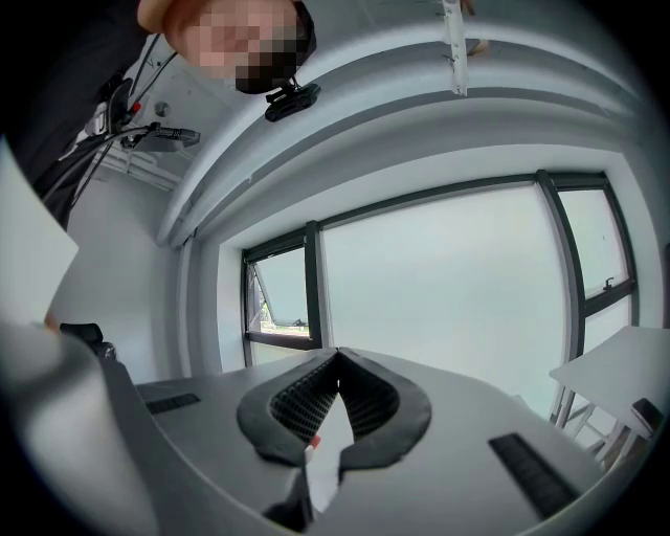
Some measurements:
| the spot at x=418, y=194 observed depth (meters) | 0.839 |
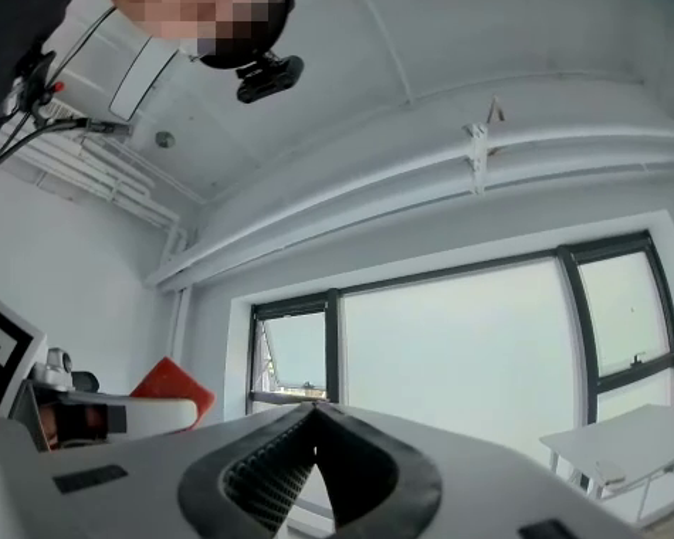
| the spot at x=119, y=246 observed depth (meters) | 1.724 |
